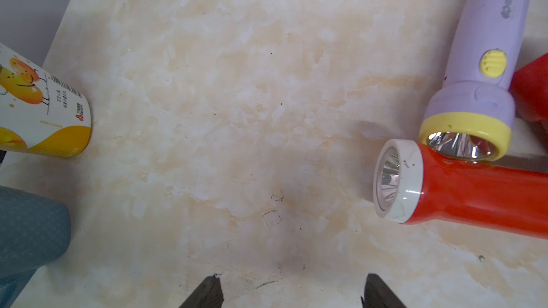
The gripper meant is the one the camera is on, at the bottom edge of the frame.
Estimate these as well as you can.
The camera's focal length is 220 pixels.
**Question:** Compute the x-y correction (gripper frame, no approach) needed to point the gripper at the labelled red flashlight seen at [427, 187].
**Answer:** 72 millimetres to the right and 27 millimetres up

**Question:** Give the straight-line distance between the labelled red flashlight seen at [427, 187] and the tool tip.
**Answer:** approx 85 millimetres

